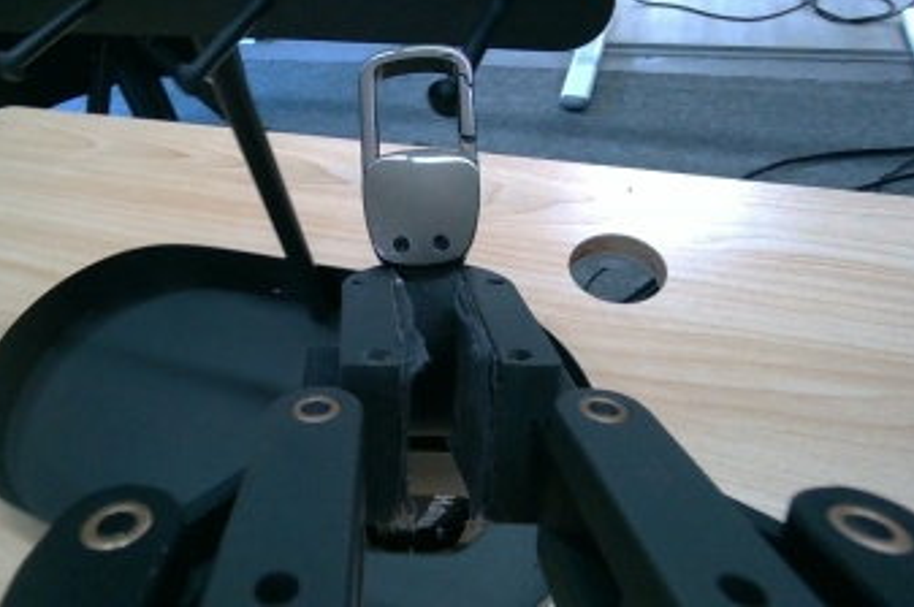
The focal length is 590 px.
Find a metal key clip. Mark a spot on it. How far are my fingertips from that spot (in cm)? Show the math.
Where the fingertips would meet: at (420, 315), depth ~ 11.2 cm
Metal key clip: at (419, 180), depth ~ 11.4 cm
Ahead = object depth - fingertip depth = 11.4 - 11.2 = 0.2 cm
Right of the fingertips ~ 0.0 cm
Down from the fingertips ~ -2.6 cm
Straight-line distance = sqrt(ahead**2 + right**2 + down**2) = sqrt(0.2**2 + 0.0**2 + (-2.6)**2) = 2.6 cm
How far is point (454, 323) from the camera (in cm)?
10.0
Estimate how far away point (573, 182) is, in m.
0.367
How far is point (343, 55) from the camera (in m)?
1.908
